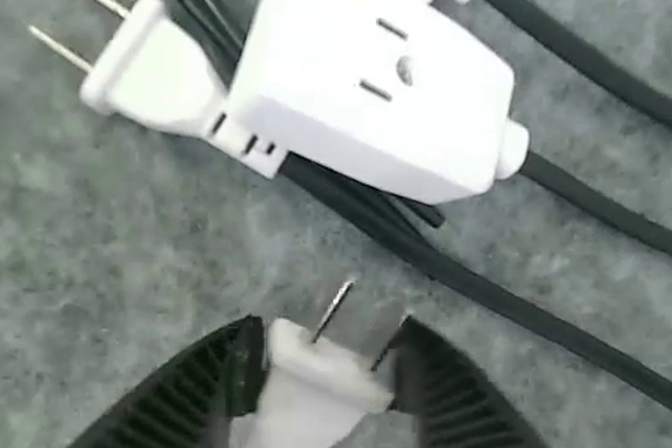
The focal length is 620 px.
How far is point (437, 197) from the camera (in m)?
0.120
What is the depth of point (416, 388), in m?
0.106
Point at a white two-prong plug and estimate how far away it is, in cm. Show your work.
Pixel: (153, 76)
Opposite edges: (126, 115), (202, 49)
Size in the image = sqrt((202 - 126)**2 + (115 - 49)**2) = 101 px
Actual size ~ 1.9 cm
Depth = focal length * actual size / size in the image = 620 * 1.9 / 101 = 11.7 cm
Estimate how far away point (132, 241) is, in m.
0.128
